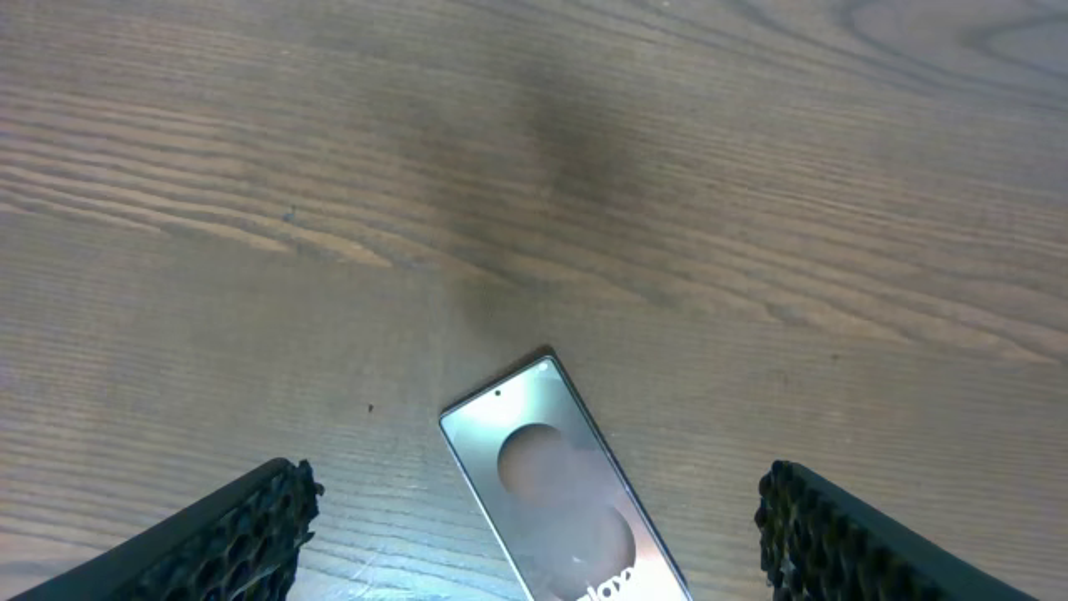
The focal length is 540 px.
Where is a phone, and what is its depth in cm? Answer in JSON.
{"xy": [579, 541], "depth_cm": 31.0}
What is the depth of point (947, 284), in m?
0.37
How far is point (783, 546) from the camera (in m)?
0.09
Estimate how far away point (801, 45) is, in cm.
39.9
